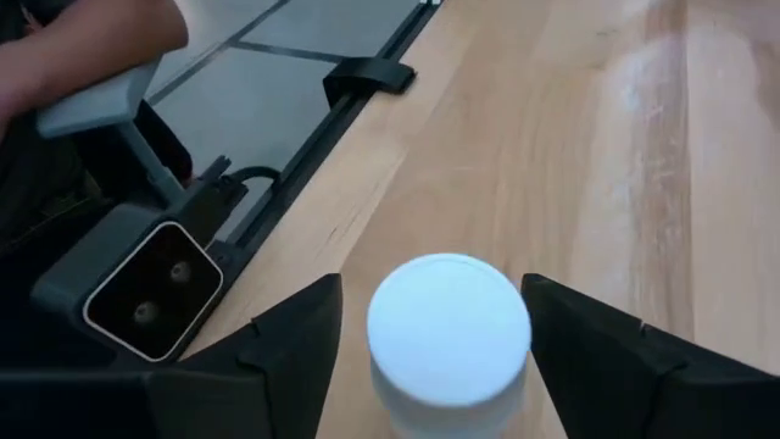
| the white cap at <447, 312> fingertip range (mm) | 25 |
